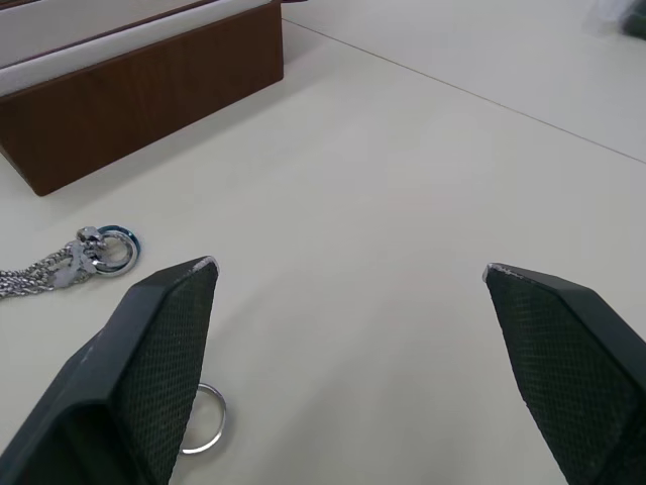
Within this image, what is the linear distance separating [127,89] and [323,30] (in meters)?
0.19

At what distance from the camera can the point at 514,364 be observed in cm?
9.0

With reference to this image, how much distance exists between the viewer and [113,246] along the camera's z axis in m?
0.17

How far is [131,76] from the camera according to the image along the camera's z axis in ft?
0.64

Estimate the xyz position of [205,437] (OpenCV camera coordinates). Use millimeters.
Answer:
(-37, 63, 126)

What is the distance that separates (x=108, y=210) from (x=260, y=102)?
117 mm

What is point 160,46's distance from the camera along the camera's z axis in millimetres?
199

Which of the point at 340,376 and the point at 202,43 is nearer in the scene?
the point at 340,376

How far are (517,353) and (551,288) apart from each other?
2.0 centimetres

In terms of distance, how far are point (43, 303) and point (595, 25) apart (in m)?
0.47

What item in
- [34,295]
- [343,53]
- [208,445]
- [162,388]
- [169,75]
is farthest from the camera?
[343,53]

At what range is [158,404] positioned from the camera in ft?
0.22

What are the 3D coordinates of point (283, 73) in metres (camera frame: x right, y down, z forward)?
(-0.027, -0.116, 0.271)

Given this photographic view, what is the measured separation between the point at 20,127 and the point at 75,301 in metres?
0.08

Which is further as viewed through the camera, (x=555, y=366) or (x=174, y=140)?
(x=174, y=140)

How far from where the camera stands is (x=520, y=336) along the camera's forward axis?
0.280 feet

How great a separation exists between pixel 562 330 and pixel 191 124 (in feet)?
0.74

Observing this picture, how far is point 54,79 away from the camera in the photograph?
0.570 ft

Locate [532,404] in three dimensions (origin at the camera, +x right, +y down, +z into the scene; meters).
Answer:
(0.044, 0.034, 0.081)

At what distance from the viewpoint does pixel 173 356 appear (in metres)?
0.07

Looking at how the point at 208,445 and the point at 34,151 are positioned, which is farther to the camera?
the point at 34,151

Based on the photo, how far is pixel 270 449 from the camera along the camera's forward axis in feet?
0.41

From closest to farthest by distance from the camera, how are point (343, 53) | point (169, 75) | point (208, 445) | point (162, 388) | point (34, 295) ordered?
point (162, 388)
point (208, 445)
point (34, 295)
point (169, 75)
point (343, 53)
